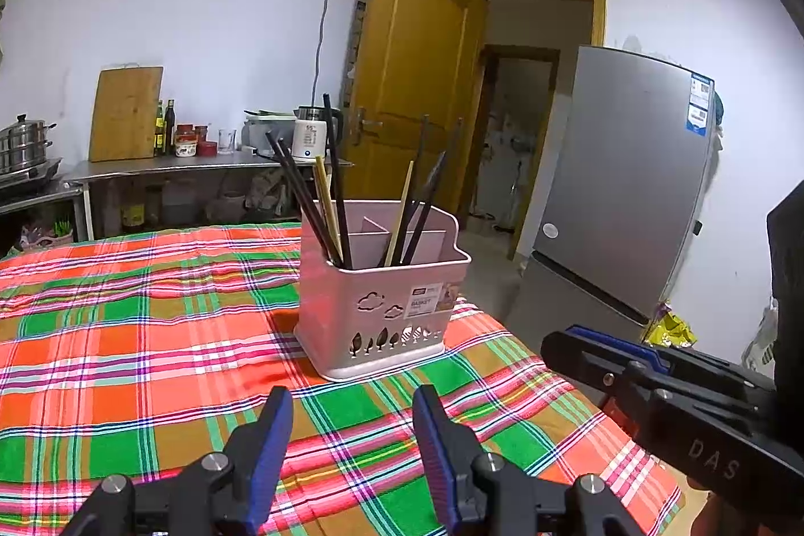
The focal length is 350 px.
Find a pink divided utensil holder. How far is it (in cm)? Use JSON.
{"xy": [370, 319], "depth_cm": 29.6}
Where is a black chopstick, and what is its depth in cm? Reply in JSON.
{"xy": [348, 255], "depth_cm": 26.4}
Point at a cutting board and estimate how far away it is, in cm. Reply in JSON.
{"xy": [125, 93], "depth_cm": 108.8}
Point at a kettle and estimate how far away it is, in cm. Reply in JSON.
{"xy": [309, 139], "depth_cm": 129.7}
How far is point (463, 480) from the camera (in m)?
0.072
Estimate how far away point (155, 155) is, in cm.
129.8
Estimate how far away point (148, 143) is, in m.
1.235
